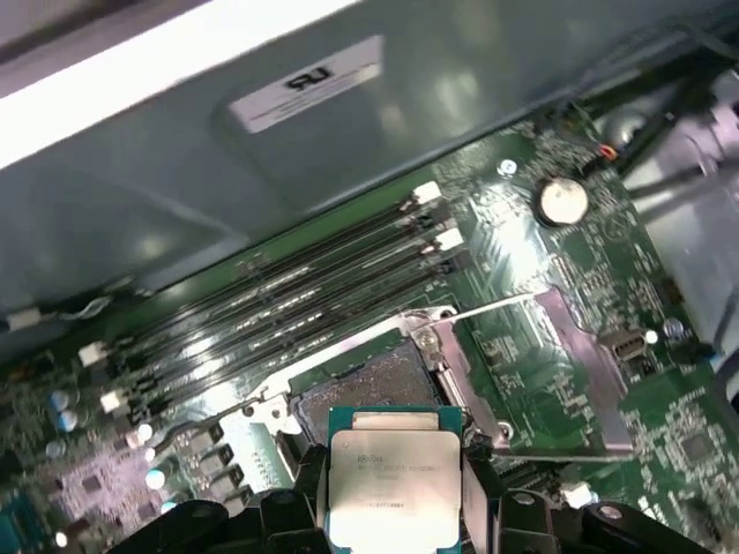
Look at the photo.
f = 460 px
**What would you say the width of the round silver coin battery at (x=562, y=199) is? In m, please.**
0.023 meters wide.

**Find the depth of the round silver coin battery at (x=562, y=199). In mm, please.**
Roughly 194 millimeters from the viewpoint.

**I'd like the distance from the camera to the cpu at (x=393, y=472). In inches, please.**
5.9 inches, roughly.

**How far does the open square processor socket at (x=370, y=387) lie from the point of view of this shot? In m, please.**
Estimated at 0.194 meters.

